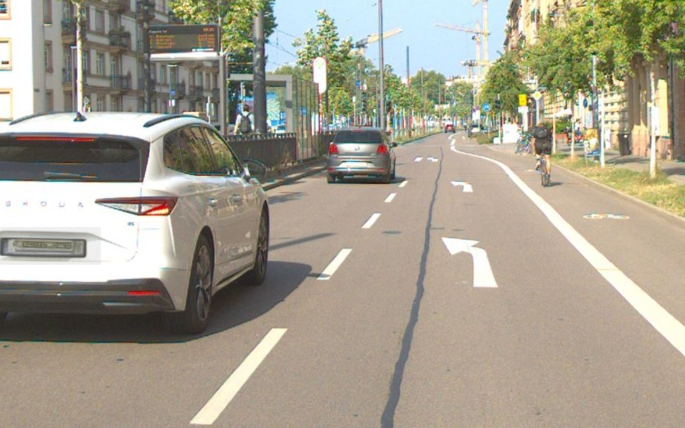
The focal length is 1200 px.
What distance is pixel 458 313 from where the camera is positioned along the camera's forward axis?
1008 cm

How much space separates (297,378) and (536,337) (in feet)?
7.22

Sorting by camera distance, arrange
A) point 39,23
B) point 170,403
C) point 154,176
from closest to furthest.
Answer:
point 170,403 < point 154,176 < point 39,23

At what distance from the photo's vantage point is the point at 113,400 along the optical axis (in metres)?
7.08

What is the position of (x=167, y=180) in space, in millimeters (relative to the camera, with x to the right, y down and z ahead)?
(-1219, -225, 8482)

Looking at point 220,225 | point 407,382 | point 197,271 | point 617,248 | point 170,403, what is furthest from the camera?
point 617,248

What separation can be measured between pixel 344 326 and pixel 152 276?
2.15 meters

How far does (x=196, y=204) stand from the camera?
883 cm

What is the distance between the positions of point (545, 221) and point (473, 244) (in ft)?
13.2

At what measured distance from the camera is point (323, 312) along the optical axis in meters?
10.1

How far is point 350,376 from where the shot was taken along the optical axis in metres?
7.63

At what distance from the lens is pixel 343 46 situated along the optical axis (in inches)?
1978

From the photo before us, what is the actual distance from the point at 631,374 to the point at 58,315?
3.64 meters

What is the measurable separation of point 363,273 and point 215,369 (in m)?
4.92

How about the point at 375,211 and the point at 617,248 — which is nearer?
the point at 617,248

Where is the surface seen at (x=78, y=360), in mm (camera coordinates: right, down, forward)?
(-1733, 912, 8160)

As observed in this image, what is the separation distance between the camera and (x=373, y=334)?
9.07 m

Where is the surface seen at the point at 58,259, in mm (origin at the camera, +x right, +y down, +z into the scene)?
(-1768, 260, 7677)

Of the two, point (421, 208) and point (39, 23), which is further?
point (39, 23)

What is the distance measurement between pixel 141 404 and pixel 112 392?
0.39 metres

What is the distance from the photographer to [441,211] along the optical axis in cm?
2173

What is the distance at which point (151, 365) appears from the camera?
313 inches

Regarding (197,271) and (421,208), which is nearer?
(197,271)
